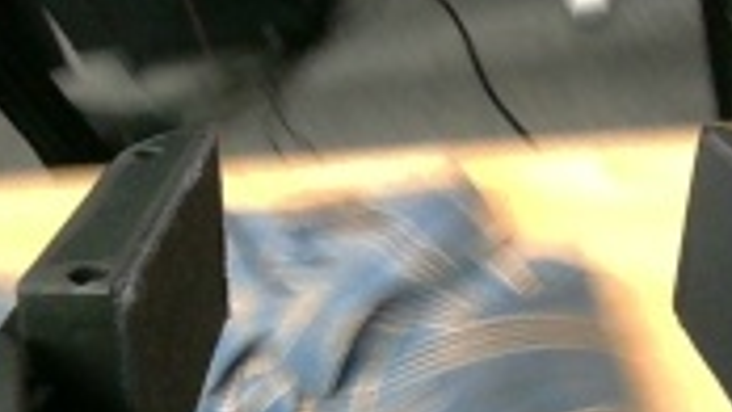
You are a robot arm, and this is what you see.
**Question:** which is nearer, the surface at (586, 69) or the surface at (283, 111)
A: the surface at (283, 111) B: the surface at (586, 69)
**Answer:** B

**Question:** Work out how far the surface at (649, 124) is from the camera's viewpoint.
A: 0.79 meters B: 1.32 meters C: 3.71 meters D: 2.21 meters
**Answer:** B

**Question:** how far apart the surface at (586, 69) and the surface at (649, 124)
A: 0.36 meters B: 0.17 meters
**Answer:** B

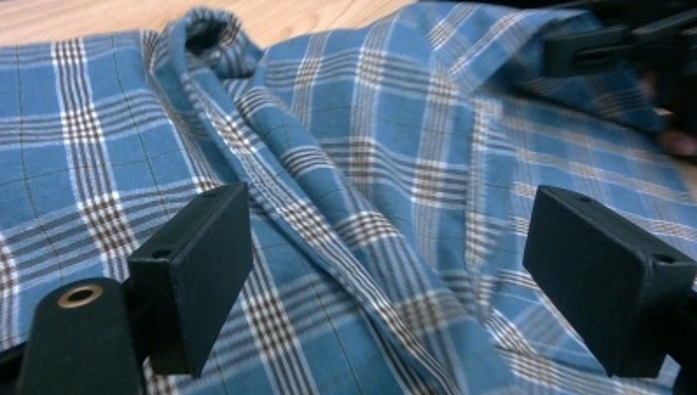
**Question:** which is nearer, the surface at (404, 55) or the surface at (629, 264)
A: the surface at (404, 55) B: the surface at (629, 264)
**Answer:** B

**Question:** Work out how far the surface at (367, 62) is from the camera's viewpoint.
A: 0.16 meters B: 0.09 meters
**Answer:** A

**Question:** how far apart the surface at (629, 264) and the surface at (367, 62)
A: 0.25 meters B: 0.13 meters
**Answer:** B

